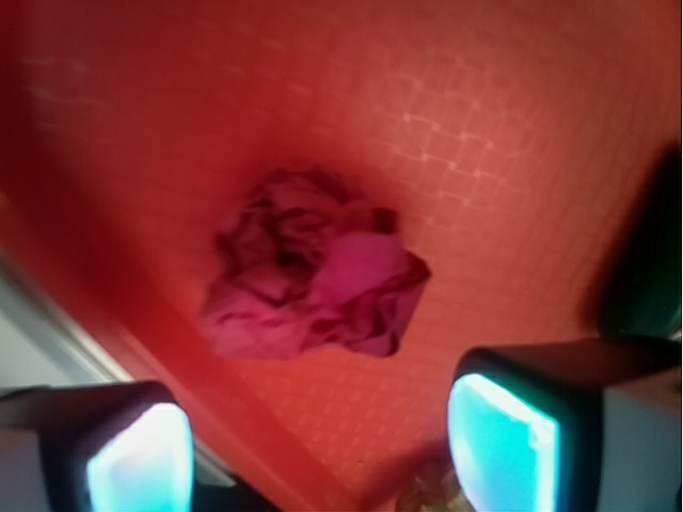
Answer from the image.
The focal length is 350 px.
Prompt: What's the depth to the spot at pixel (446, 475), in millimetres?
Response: Around 138 mm.

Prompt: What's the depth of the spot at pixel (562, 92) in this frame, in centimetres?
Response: Around 8.9 cm.

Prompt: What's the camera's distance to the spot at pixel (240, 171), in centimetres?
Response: Around 9.2 cm.

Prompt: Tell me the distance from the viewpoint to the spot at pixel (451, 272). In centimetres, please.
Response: Around 10.9 cm.

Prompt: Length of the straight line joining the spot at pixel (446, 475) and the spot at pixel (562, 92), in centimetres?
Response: Around 14.2 cm.

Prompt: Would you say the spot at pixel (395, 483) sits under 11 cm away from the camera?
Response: No.

